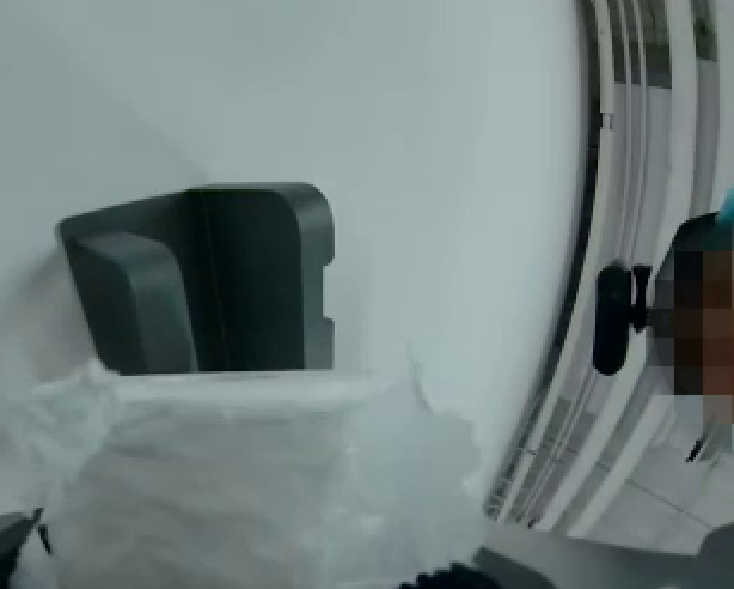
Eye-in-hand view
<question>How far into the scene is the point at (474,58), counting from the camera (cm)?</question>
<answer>50 cm</answer>
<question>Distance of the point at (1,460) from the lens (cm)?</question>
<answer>13 cm</answer>
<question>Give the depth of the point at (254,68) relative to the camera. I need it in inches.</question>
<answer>9 in</answer>
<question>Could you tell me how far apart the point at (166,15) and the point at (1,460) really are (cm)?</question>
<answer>30 cm</answer>
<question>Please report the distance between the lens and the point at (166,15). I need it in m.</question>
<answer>0.17 m</answer>
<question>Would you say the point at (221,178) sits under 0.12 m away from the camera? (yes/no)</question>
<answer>No</answer>
